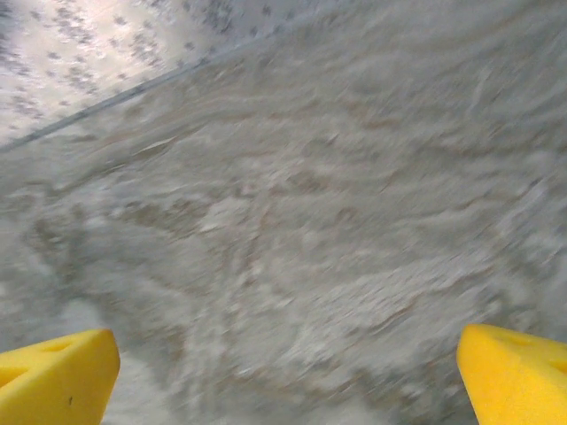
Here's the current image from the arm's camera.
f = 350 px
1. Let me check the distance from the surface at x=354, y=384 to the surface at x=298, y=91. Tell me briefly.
It's about 11.1 in.
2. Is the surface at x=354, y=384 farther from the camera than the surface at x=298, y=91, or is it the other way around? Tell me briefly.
Probably the surface at x=298, y=91.
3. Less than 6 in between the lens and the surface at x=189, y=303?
no
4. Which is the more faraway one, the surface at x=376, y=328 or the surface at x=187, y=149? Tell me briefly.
The surface at x=187, y=149 is the more distant one.
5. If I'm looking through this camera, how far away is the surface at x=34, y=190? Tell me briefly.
Roughly 19.1 in.
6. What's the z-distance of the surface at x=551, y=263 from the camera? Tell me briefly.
I'd estimate 8.4 in.
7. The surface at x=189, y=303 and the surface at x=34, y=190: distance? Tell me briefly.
Straight line: 13.5 in.
